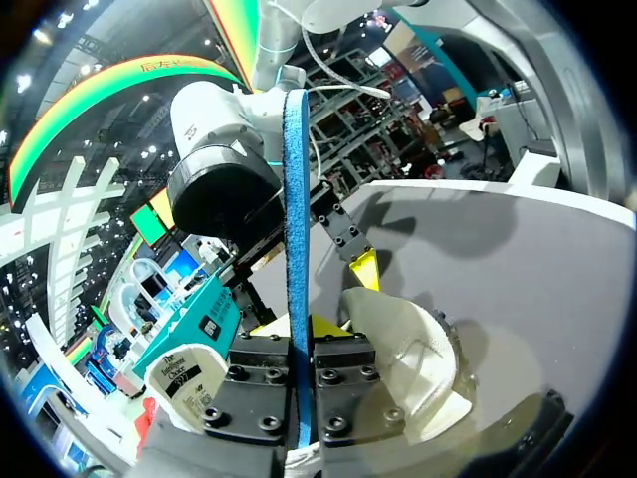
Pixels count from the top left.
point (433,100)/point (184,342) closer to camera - Point (184,342).
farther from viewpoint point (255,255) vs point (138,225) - Point (138,225).
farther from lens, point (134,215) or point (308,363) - Point (134,215).
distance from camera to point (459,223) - 26 cm.
